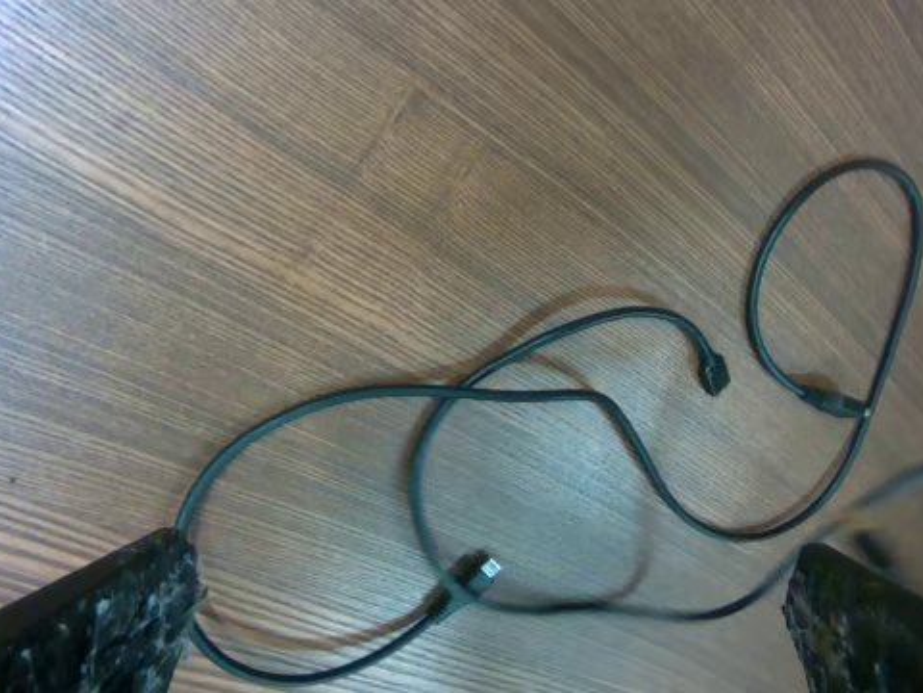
Sideways move to line up with the small plug at x=475, y=568, please.
0.013 metres left
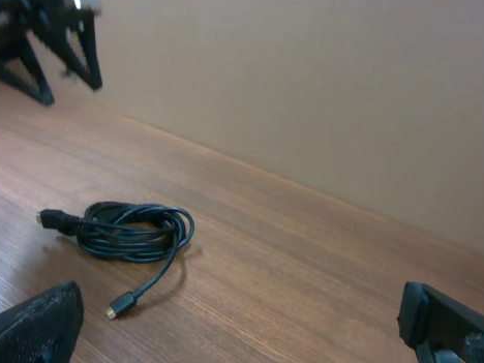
Sideways move to line up with the small plug at x=58, y=221, please.
0.201 metres left
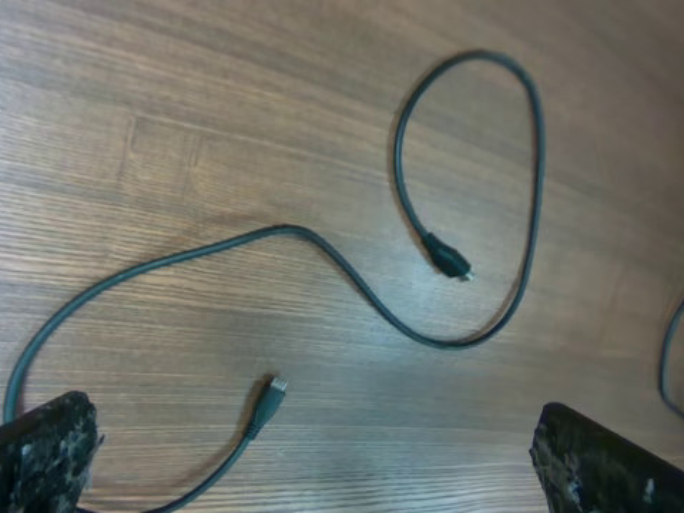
Sideways move to line up with the small plug at x=449, y=261, please.
0.100 metres right
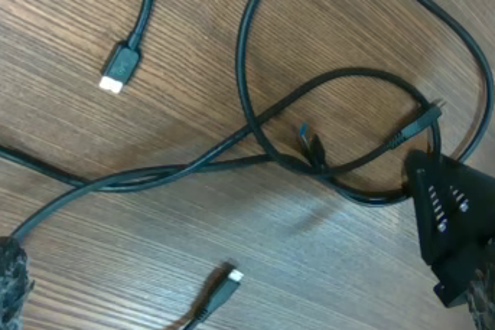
Sideways move to line up with the small plug at x=124, y=59, please.
0.071 metres left
